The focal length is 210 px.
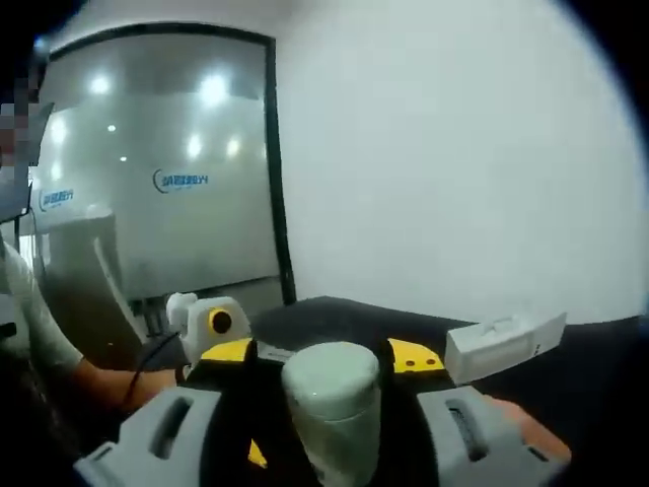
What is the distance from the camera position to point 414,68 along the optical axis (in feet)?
1.331

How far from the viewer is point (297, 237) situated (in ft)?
2.990

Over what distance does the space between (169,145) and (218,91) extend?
1.219 feet

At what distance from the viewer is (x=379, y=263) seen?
0.604 meters

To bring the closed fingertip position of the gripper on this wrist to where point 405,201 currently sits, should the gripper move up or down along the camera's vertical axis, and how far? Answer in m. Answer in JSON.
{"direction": "up", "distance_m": 0.162}

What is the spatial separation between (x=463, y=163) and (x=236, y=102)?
3.287 ft

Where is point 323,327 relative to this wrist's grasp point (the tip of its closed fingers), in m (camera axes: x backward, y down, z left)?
(-0.398, 0.164, 0.008)

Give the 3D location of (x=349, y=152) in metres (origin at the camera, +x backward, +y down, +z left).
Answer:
(-0.635, -0.285, -0.085)

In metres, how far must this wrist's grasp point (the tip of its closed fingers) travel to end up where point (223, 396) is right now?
0.088

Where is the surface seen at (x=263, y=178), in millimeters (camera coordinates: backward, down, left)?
(-936, -299, 275)

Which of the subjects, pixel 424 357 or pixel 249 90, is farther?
pixel 249 90

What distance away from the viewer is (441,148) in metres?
0.417

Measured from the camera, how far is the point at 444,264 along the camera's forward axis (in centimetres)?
45.2

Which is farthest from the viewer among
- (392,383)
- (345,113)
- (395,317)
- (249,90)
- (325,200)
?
(249,90)

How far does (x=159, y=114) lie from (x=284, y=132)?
61.2cm

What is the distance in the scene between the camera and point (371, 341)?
1.368 feet

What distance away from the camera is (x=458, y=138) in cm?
37.8

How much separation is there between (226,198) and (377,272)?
26.35 inches

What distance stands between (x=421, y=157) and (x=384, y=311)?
426mm

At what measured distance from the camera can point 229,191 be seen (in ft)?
2.752

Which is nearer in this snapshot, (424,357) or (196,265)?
(424,357)

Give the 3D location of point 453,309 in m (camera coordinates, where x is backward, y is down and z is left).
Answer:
(-0.435, 0.165, -0.320)

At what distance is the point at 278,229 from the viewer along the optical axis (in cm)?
96.6

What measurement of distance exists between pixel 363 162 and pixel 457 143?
0.948 feet

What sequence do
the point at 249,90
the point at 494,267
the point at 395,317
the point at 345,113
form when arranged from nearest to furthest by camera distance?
1. the point at 494,267
2. the point at 395,317
3. the point at 345,113
4. the point at 249,90

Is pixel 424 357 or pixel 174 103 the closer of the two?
pixel 424 357

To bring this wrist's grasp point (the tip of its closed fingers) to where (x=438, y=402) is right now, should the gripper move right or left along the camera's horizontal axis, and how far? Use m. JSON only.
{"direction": "right", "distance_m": 0.025}
